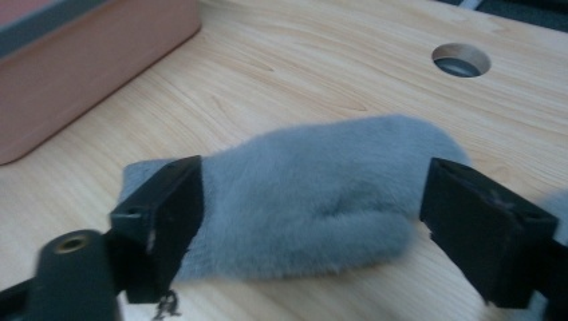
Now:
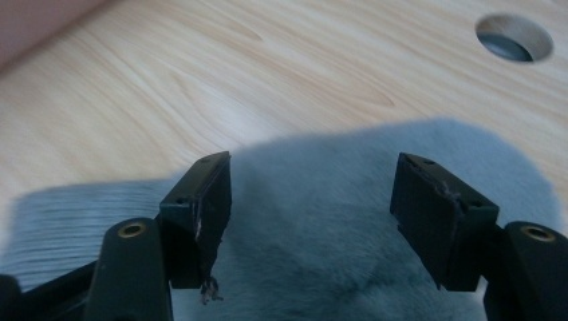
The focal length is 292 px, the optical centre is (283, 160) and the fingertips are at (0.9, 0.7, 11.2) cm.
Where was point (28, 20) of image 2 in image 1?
[122, 67]
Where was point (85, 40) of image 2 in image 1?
[153, 78]
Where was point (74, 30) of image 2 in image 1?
[146, 71]
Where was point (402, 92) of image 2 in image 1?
[373, 102]
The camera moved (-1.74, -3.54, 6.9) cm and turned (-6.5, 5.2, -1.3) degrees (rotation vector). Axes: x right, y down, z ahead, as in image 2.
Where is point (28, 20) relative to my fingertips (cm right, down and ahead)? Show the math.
Same point in image 1: (122, 67)
Lens distortion: small
With the camera's turn undone = (122, 67) rotated by (6.5, -5.2, 1.3) degrees = (80, 18)
Parallax in x = 80 − 28 = 52 px
Pixels from centre = 80 − 283 = -203 px
Depth = (focal length × move right − pixels from centre × move ahead) / parallax = (292 × (-1.74) − (-203) × 6.9) / 52 = (-508.08 − (-1400.7)) / 52 = 892.62 / 52 = 17.2 cm
Right of the camera = (x − centre x) × depth / focal length = (28 − 283) × 17.2 / 292 = -15.0 cm
Down from the camera = (y − centre y) × depth / focal length = (20 − 160) × 17.2 / 292 = -8.2 cm
Offset = (right, down, depth) − fingertips = (-15.0, -8.2, 17.2) − (0.9, 0.7, 11.2) = (-15.9, -8.9, 6.0) cm
Would closing now pinch that exact spot? no
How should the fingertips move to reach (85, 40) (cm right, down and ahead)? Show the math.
Same point in image 1: (153, 78)
Lens distortion: small
With the camera's turn undone = (153, 78) rotated by (6.5, -5.2, 1.3) degrees = (116, 32)
Parallax in x = 116 − 85 = 31 px
Pixels from centre = 116 − 283 = -167 px
Depth = (focal length × move right − pixels from centre × move ahead) / parallax = (292 × (-1.74) − (-167) × 6.9) / 31 = (-508.08 − (-1152.3)) / 31 = 644.22 / 31 = 20.8 cm
Right of the camera ≈ -14.3 cm
Down from the camera ≈ -8.6 cm
Offset = (right, down, depth) − fingertips = (-14.3, -8.6, 20.8) − (0.9, 0.7, 11.2) = (-15.2, -9.3, 9.6) cm
Would closing now pinch that exact spot? no
